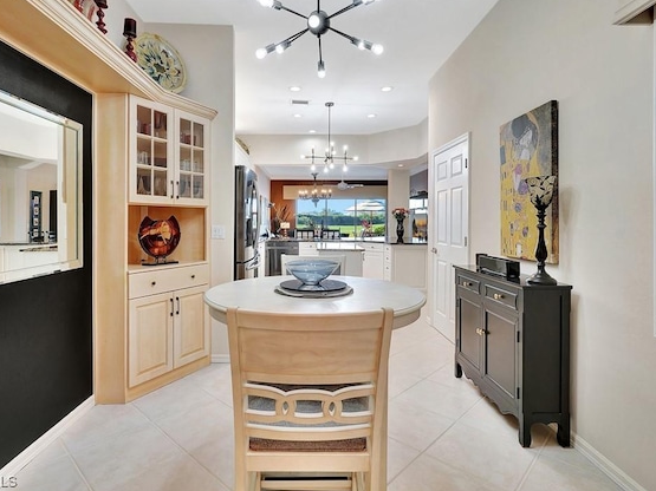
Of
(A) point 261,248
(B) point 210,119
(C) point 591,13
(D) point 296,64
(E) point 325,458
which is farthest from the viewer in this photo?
(A) point 261,248

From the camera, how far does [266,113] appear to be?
18.4ft

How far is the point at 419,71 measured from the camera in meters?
4.11

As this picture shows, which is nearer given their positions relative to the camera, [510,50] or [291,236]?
[510,50]

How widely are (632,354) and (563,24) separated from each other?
186 centimetres

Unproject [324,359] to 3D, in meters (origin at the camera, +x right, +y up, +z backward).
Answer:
(-0.01, -0.34, -1.04)

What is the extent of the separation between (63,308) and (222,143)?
176 cm

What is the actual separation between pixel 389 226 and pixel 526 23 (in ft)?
19.5

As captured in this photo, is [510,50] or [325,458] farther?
[510,50]

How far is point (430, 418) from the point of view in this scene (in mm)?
2250

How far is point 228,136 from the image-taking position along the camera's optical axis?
3054 mm

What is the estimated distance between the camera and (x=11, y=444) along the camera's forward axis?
5.34 ft

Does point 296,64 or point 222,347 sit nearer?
point 222,347

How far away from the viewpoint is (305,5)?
2.84 m

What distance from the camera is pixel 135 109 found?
2418 millimetres

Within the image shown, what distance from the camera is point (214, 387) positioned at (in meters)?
2.59

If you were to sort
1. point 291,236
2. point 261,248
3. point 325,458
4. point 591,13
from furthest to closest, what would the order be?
point 291,236
point 261,248
point 591,13
point 325,458

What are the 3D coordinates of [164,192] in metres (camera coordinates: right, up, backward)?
(-1.27, 0.41, -2.66)

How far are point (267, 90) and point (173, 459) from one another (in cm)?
429

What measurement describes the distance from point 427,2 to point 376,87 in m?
1.82

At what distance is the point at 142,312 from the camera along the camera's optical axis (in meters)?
2.44

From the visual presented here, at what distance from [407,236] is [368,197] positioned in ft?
8.39

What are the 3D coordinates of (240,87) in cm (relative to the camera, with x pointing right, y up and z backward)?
(-116, 209, -456)
